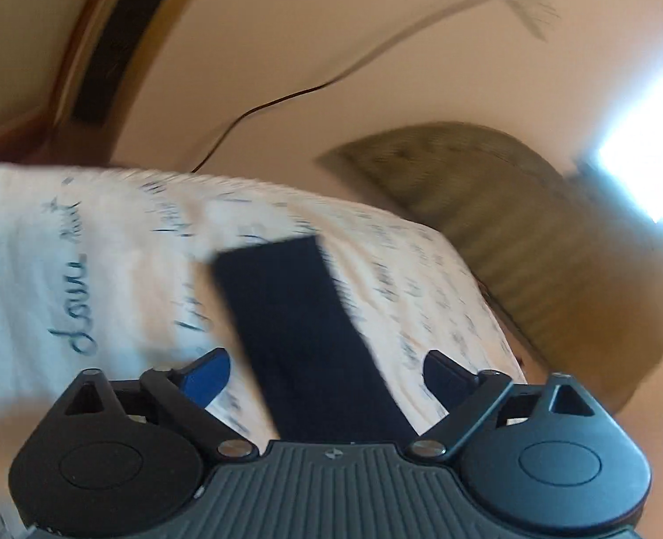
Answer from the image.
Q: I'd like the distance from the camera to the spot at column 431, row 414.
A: 28.1 cm.
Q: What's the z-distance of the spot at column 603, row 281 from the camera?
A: 71.4 cm.
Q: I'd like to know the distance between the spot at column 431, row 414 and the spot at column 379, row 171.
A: 48.4 cm.
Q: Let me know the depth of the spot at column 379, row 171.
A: 63.2 cm.
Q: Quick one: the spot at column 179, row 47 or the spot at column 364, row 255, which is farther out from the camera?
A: The spot at column 179, row 47.
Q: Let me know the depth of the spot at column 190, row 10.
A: 38.8 cm.
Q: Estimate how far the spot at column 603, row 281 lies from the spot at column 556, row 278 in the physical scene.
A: 18.8 cm.
